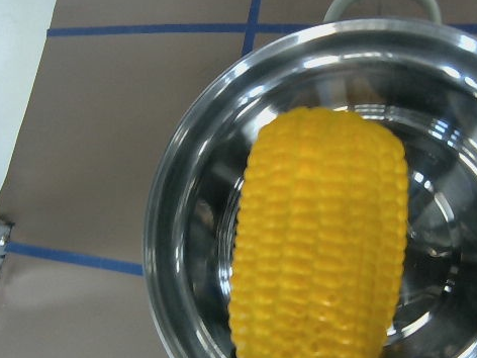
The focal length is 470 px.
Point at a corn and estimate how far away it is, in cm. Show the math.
Location: (323, 213)
Edge pixels: (233, 272), (398, 289)
Size in the image = √((398 − 233)² + (289 − 272)²) = 166 px
Physical size ≈ 5.0 cm
Distance = focal length × physical size / size in the image = 470 × 5.0 / 166 = 14.2 cm
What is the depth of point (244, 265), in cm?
14.4
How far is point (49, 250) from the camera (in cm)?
44.8
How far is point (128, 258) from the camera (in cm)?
42.4
